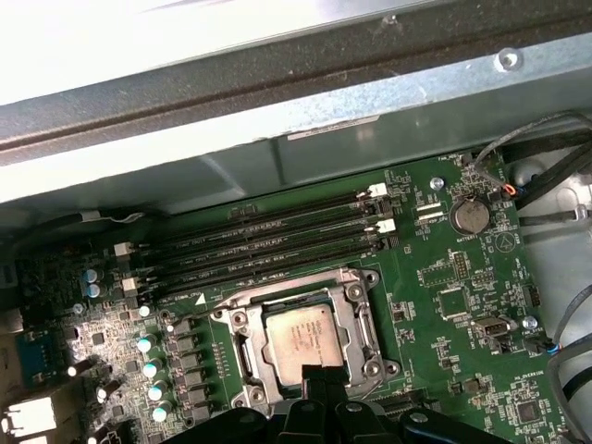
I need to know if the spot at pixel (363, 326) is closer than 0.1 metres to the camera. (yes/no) no
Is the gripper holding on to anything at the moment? Nothing that can be seen.
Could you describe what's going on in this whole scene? The camera looks down into an open metal computer case with a green circuit board inside. A square silver processor sits in a metal frame near the middle, with long dark memory slots above it and a round battery to the upper right. Dark gripper parts show at the bottom edge, and black cables run along the right side.
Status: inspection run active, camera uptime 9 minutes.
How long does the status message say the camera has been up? The camera has been up for 9 minutes.
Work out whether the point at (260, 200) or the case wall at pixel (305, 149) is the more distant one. point at (260, 200)
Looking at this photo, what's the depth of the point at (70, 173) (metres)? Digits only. 0.073
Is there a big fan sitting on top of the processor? No, the top of the processor is uncovered.
